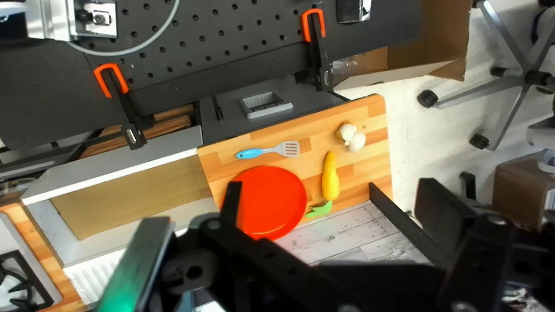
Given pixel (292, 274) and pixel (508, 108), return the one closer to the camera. pixel (292, 274)
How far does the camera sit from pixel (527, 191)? 178 centimetres
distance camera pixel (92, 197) 70 centimetres
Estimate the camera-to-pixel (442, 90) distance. 164 centimetres
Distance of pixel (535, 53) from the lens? 148 centimetres
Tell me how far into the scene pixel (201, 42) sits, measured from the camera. 41 centimetres
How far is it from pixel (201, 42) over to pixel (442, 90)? 156 centimetres
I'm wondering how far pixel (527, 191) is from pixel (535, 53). 76 centimetres
